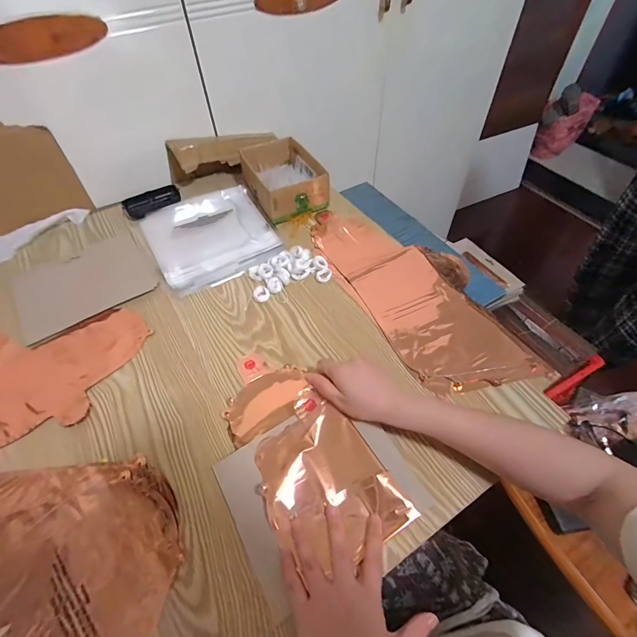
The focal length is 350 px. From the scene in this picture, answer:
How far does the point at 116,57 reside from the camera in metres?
0.666

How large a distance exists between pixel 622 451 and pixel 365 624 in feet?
2.221

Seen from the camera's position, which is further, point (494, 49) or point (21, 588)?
point (494, 49)

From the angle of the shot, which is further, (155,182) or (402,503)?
(155,182)

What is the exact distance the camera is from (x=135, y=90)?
71.9 cm

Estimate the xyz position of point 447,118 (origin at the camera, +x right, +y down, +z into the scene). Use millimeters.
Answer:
(455, -705, 1234)

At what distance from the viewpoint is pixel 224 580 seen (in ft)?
1.141

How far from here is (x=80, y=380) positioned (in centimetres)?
48.2

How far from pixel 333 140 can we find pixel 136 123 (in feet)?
1.883

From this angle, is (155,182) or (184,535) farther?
(155,182)

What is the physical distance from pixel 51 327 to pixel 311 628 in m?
0.524

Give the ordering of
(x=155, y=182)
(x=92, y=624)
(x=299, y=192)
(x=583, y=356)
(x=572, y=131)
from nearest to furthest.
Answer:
(x=92, y=624), (x=299, y=192), (x=583, y=356), (x=155, y=182), (x=572, y=131)

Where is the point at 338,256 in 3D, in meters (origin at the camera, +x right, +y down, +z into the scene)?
(0.036, -0.110, 0.622)

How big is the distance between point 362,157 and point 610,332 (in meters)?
0.881

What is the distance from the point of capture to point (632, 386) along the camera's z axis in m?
0.995

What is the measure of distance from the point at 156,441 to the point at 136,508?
7.4cm

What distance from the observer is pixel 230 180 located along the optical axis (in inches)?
31.63

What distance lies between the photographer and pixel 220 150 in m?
0.774

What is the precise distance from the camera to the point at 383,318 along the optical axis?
1.758 feet

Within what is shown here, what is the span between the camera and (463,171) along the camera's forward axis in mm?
1403

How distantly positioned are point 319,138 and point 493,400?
972 mm

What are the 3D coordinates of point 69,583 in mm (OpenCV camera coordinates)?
(-247, 263, 348)

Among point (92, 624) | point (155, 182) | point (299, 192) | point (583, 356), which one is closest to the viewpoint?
point (92, 624)
